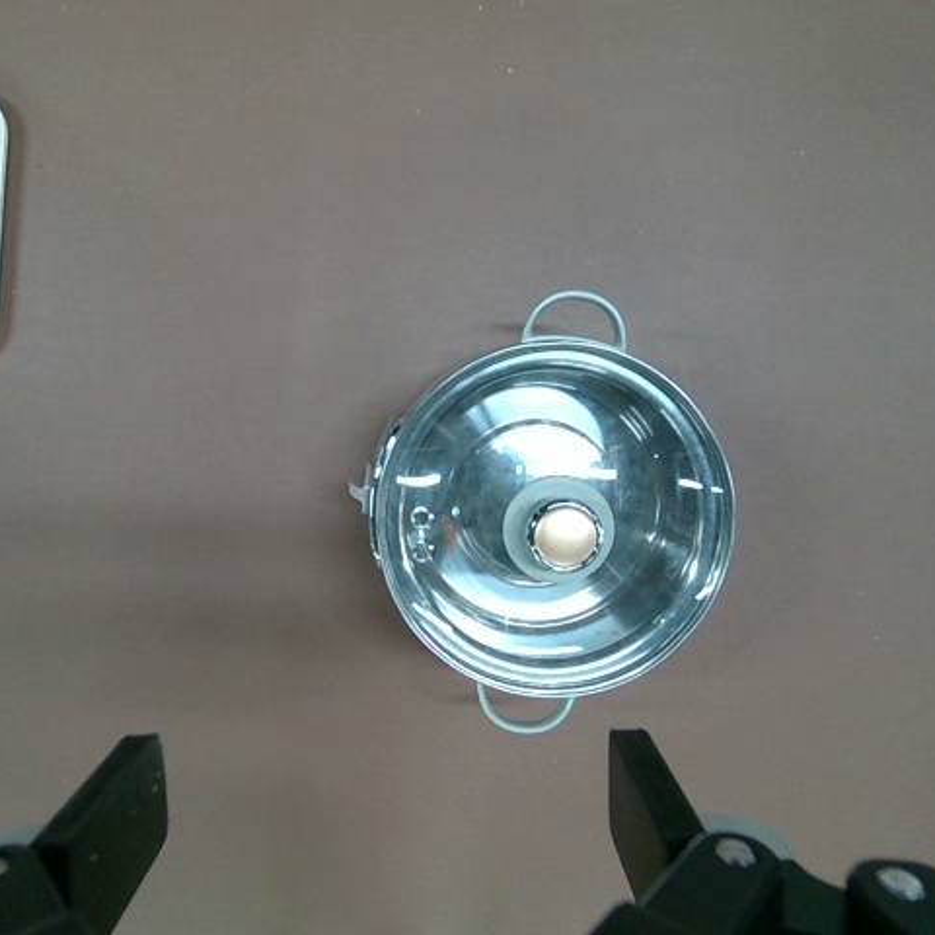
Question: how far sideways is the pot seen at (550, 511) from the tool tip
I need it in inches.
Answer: 3.2in to the right

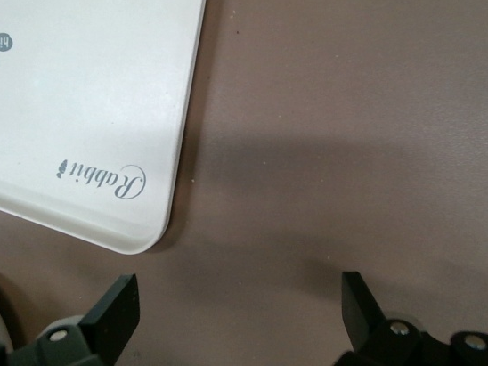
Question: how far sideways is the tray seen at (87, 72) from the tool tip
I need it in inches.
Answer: 5.0in to the left

